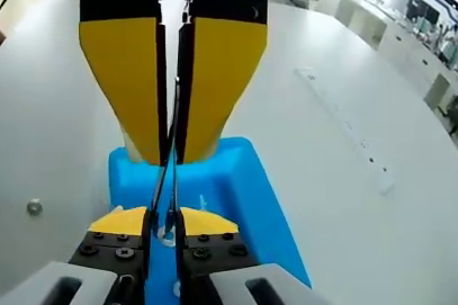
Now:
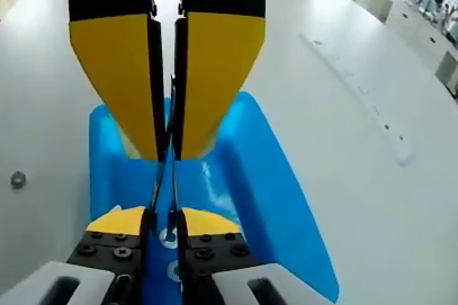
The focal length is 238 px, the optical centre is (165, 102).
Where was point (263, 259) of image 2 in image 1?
hidden
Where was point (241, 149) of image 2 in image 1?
[236, 184]
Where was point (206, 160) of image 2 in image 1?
[205, 191]
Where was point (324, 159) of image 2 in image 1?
[310, 191]
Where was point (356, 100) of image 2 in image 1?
[343, 134]
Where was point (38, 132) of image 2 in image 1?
[50, 160]
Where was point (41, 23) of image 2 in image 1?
[46, 45]
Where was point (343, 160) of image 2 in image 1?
[327, 192]
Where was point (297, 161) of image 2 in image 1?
[285, 193]
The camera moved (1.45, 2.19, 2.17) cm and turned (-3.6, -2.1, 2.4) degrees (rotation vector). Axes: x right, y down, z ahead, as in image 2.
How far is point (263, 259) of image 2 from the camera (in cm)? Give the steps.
In image 1: hidden, so can't triangulate
Estimated depth ≈ 13.0 cm
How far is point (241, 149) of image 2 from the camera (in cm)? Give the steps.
In image 1: (236, 184)
Lens distortion: too large to triangulate
Estimated depth ≈ 18.2 cm
